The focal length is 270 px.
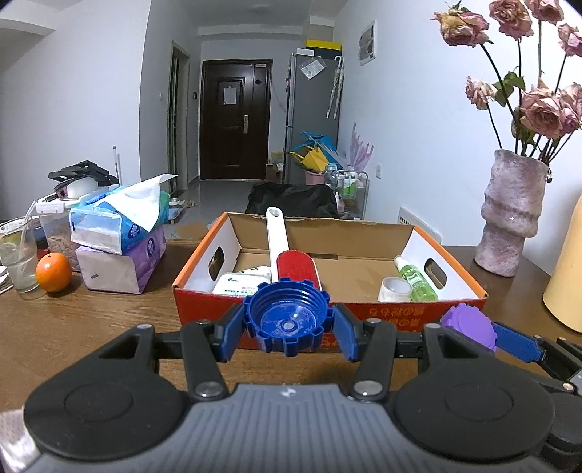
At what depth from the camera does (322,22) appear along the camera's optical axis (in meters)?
2.662

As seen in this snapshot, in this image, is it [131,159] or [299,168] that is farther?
[299,168]

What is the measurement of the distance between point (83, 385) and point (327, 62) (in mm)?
3084

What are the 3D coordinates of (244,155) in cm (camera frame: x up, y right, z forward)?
(147.1, -77.1, 438.7)

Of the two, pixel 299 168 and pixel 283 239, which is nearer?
pixel 283 239

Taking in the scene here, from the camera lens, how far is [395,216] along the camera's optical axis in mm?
1484

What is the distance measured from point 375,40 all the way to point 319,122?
3.979 ft

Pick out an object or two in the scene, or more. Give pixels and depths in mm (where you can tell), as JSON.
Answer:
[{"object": "pink vase", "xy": [511, 215], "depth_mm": 373}, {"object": "drinking cup", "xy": [19, 255]}, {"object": "tall grey fridge", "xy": [313, 113], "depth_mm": 2638}, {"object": "brown wooden table", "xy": [91, 317], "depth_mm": 268}]

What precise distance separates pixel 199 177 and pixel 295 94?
2.573 m

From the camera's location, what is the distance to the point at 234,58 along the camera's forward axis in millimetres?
3646

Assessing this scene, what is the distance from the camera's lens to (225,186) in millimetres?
3994

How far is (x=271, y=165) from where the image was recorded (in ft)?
13.976

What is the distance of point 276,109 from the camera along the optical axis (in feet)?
13.532

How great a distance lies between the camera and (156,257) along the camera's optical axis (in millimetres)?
390

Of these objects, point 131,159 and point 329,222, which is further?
point 131,159

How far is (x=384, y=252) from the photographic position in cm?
45.8

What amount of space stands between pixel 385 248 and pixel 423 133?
1010mm

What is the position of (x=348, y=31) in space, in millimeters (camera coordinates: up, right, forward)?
(2180, 601, 2136)
